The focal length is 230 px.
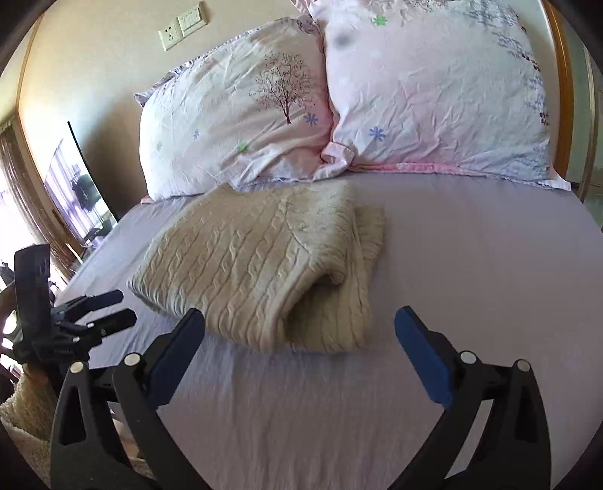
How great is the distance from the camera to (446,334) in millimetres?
142

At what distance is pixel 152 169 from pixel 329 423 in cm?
63.1

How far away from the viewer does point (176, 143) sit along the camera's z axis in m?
0.42

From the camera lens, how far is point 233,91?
0.35 meters

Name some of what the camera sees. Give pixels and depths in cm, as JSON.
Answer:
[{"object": "sweater", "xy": [264, 271], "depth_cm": 19.0}]

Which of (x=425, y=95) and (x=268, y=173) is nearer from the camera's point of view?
(x=425, y=95)

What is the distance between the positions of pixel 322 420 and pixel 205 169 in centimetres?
46.4

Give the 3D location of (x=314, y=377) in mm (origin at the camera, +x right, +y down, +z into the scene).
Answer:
(10, 98, 151)

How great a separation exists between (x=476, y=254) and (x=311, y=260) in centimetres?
17.1

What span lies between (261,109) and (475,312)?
1.405ft

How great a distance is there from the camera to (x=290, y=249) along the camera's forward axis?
20.0 cm

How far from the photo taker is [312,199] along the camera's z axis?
0.840ft

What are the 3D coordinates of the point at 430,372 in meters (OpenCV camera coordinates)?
(0.050, 0.049, 0.069)

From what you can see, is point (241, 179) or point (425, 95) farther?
point (241, 179)

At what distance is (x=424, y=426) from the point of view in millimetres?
99

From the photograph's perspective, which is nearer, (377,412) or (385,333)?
(377,412)

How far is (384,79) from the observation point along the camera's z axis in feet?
0.84

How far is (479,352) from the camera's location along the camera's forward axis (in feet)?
0.41
